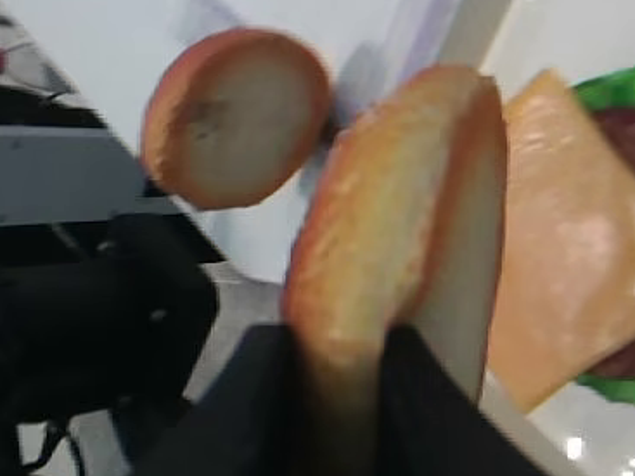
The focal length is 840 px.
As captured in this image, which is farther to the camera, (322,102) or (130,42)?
(130,42)

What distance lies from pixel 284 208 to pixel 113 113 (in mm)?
190

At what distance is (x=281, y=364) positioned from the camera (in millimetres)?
106

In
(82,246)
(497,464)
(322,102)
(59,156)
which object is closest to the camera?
(497,464)

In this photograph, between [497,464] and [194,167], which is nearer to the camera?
[497,464]

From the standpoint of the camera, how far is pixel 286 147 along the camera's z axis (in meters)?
0.410

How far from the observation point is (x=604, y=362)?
27.5 centimetres

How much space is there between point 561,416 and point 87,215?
34.44 inches

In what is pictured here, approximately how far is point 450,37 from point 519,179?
0.283 ft

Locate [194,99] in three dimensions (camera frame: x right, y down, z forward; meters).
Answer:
(-0.053, -0.059, 0.362)

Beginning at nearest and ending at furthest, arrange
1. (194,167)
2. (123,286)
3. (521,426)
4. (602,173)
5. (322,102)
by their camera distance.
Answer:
(602,173), (521,426), (194,167), (322,102), (123,286)

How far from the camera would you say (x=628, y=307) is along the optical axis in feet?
0.850

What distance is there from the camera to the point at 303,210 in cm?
44.3

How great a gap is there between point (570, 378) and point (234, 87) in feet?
0.622

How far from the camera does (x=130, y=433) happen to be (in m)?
0.566

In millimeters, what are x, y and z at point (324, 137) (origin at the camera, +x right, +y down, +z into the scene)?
(4, -51, 427)

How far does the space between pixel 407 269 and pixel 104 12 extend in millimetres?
518

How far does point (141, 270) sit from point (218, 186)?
6.95 inches

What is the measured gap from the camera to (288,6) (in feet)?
1.462

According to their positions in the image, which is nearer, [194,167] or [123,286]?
[194,167]

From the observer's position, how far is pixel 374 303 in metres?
0.111

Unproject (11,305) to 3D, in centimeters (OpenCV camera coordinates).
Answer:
(-17.7, 3.9, 49.7)

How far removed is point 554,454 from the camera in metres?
0.339
